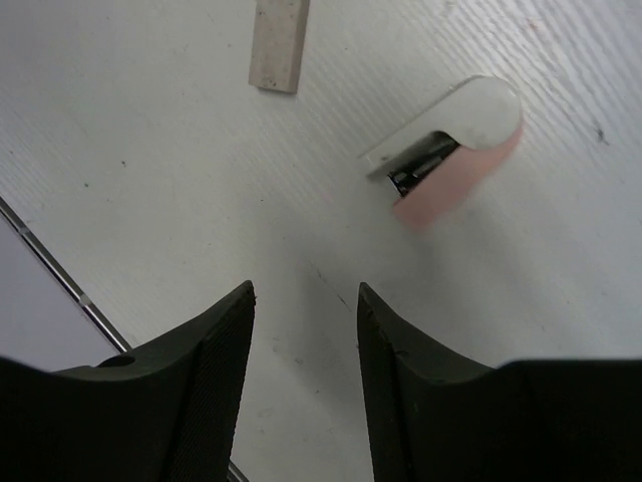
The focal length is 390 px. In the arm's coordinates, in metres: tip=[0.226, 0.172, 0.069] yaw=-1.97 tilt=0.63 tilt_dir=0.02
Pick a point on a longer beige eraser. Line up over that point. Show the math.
Longer beige eraser: at (279, 45)
Going straight down, the gripper lands at: (343, 244)
Offset right in the picture ~ -0.028 m
Offset up in the picture ~ 0.092 m
Picture right, in the arm's axes = (cos(yaw), sin(yaw)) = (cos(-1.97), sin(-1.97)) = (-0.389, -0.921)
Picture up, in the arm's axes = (-sin(yaw), cos(yaw)) = (0.921, -0.389)
Move = offset right * picture right + offset up * picture up = -0.028 * (-0.389, -0.921) + 0.092 * (0.921, -0.389) = (0.096, -0.010) m
Goal = tip + move = (0.226, 0.172) + (0.096, -0.010) = (0.322, 0.162) m
Distance to move = sqrt(0.096**2 + (-0.010)**2) = 0.097 m
Already lined up (within 0.02 m)? 0.097 >= 0.02, so no
